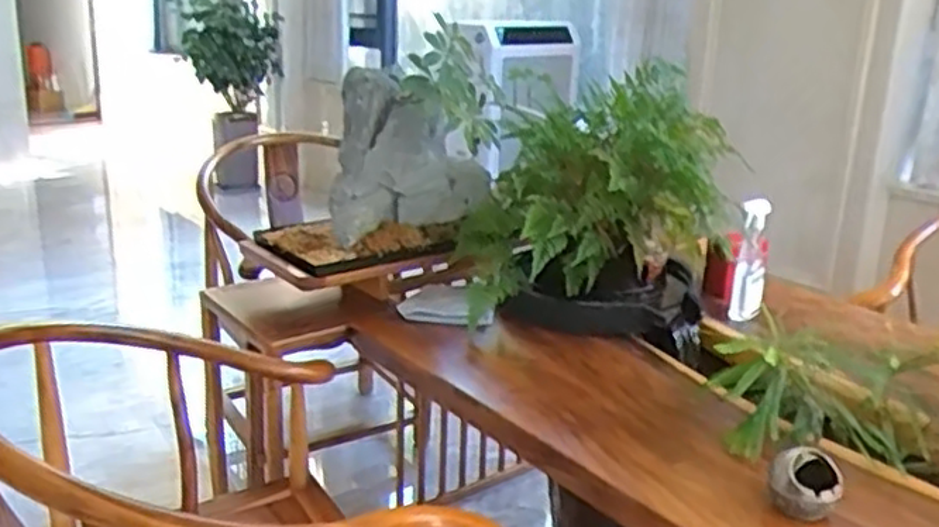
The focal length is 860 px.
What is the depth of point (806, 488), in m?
1.087
